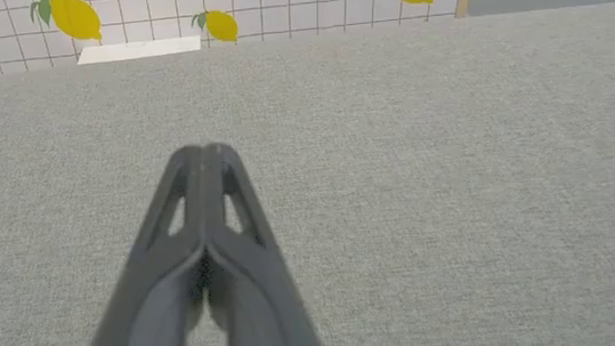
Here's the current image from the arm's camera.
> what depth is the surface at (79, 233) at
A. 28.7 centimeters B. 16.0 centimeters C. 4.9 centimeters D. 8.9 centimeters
A
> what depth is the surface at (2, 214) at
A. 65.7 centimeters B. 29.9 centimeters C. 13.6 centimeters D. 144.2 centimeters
B
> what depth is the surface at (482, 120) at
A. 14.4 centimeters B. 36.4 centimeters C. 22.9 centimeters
B
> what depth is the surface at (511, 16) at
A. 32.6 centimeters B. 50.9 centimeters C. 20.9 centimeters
B
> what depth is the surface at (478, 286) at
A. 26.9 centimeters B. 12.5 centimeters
A
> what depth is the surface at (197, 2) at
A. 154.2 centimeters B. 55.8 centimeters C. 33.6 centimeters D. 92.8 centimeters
D
